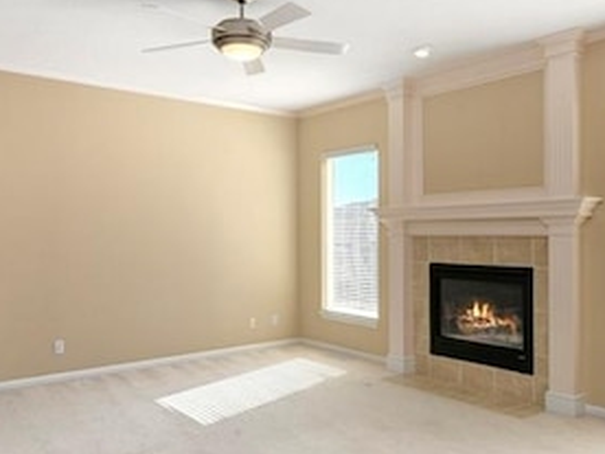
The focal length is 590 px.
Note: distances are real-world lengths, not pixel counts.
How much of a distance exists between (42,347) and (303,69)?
3.45 metres

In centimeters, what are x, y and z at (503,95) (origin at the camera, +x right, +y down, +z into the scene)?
(170, -111, 499)

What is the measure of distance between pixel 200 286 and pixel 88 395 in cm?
178

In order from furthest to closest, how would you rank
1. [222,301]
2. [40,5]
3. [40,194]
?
1. [222,301]
2. [40,194]
3. [40,5]

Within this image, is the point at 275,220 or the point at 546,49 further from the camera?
the point at 275,220

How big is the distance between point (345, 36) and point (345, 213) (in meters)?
2.61

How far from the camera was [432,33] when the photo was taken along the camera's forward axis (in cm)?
443

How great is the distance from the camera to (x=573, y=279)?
440 centimetres

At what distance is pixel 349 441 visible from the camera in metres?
3.82

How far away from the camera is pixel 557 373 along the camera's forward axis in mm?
4461

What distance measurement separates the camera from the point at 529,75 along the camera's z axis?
4.78 m

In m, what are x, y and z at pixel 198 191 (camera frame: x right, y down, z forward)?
(-1.13, -0.38, 6.41)

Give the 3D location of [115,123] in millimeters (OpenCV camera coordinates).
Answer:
(-1838, -1007, 5832)

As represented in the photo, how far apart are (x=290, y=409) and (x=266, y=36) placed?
9.04 feet

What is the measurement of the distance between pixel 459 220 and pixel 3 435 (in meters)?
3.93

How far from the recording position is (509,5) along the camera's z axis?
388 centimetres

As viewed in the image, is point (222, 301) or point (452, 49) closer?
point (452, 49)

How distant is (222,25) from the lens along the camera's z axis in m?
3.40

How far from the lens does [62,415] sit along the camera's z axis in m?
4.42

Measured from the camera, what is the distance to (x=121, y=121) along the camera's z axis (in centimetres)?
587

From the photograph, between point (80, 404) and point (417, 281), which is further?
point (417, 281)

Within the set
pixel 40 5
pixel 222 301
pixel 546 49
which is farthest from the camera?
pixel 222 301

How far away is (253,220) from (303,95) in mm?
1549
